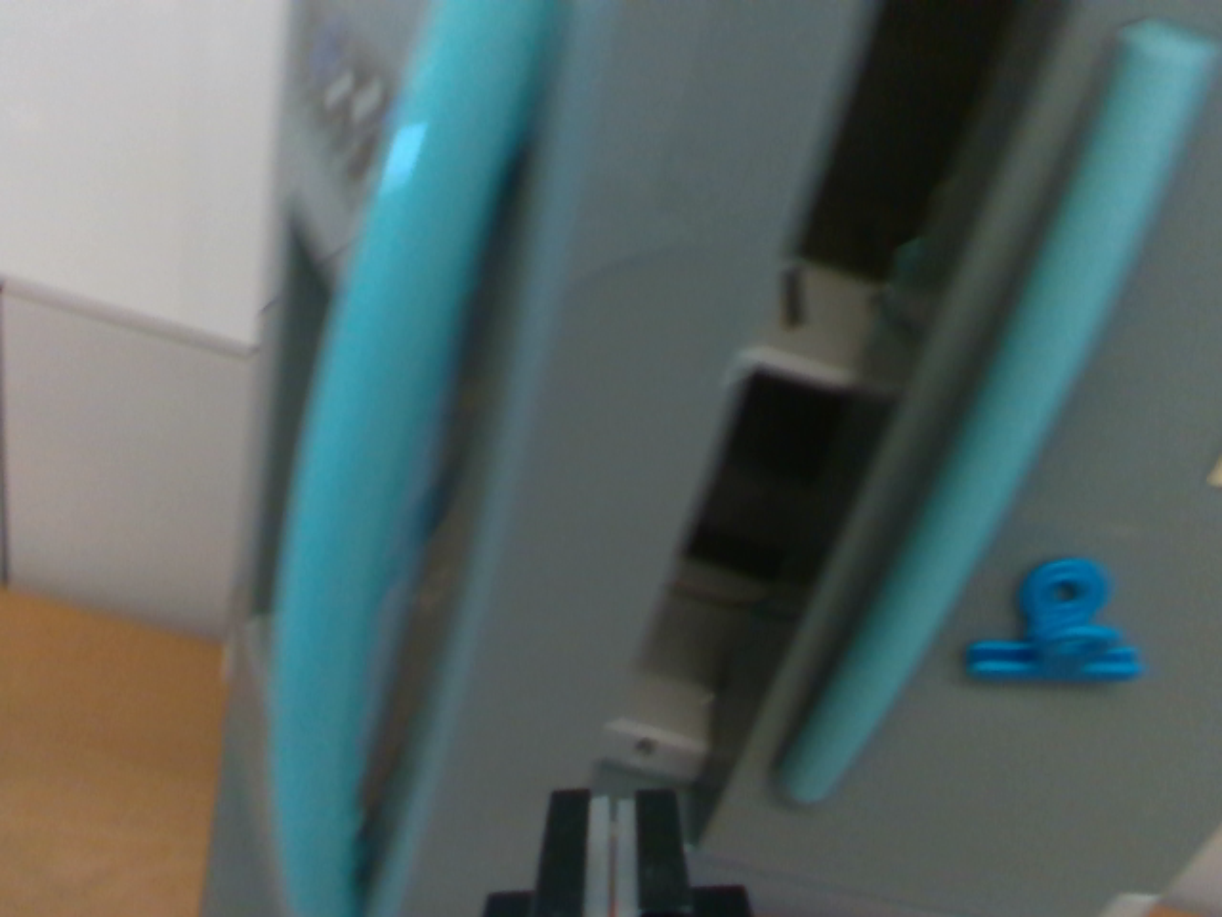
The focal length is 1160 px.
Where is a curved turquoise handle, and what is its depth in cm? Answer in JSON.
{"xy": [373, 459], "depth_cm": 21.2}
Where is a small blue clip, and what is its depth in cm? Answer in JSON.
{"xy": [1056, 625], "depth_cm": 36.1}
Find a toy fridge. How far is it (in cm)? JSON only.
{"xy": [631, 383], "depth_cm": 21.8}
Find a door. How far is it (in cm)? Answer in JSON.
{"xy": [1108, 383], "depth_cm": 32.1}
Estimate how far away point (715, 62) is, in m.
0.19
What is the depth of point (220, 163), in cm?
54.1
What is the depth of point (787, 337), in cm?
42.0
